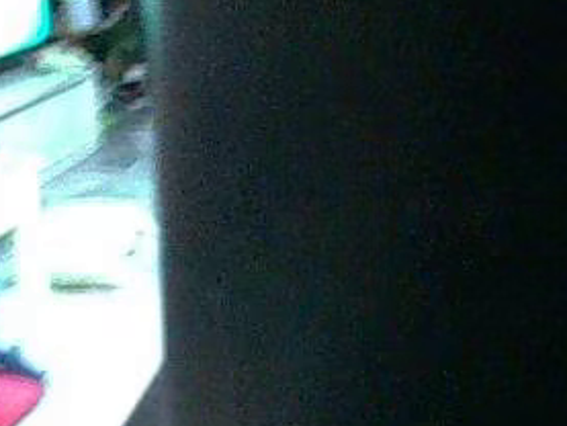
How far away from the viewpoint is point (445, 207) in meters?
0.053

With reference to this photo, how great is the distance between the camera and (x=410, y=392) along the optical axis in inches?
2.28

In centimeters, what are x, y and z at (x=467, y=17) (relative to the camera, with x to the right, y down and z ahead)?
(1.1, -1.2, 4.9)

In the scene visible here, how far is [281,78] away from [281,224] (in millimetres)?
10

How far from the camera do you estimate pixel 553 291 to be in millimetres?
53

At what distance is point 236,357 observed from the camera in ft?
0.205

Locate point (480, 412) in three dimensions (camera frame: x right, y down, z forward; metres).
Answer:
(0.013, 0.014, 0.057)

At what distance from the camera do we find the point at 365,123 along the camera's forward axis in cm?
5.2

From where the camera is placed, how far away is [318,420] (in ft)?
0.195

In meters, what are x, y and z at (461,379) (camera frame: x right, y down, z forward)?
(0.012, 0.011, 0.057)

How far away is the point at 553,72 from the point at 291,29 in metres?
0.016

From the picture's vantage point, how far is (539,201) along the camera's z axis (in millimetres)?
52

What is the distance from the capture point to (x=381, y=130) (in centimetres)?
5.2

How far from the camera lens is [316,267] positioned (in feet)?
0.186
